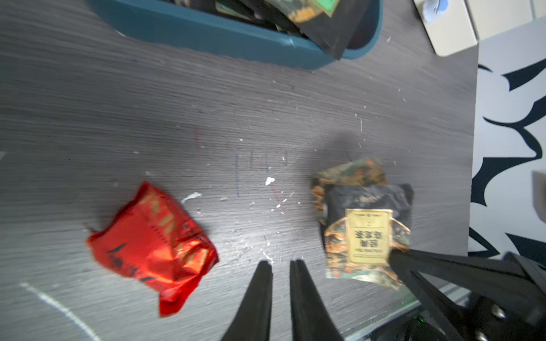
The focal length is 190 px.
- Side offset from my fingertips to the crumpled red tea bag seen at [154, 245] (cm)?
- left: 8.3 cm
- The distance from the gripper fingertips to the storage box seen at [206, 31] is what (cm)?
- about 14.5 cm
- How far does the hand have to reach forward to get level with the crumpled red tea bag seen at [154, 245] (cm)?
- about 3.1 cm
